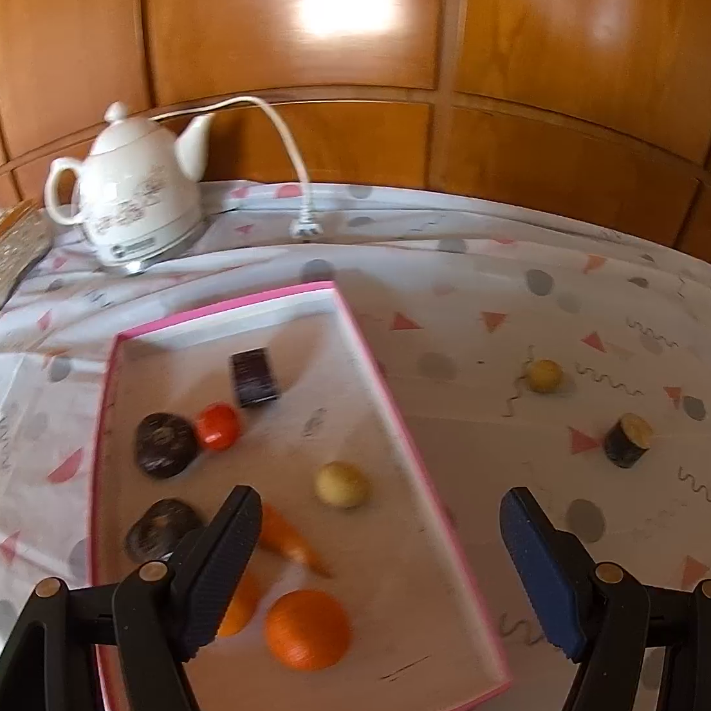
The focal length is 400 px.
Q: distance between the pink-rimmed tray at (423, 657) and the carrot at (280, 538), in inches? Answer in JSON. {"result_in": 3.8}
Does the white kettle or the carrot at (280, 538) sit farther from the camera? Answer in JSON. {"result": "white kettle"}
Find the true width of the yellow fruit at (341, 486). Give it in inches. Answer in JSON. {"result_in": 1.1}
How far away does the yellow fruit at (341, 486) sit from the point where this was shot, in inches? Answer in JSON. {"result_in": 8.0}
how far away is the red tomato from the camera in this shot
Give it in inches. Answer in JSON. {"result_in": 8.8}
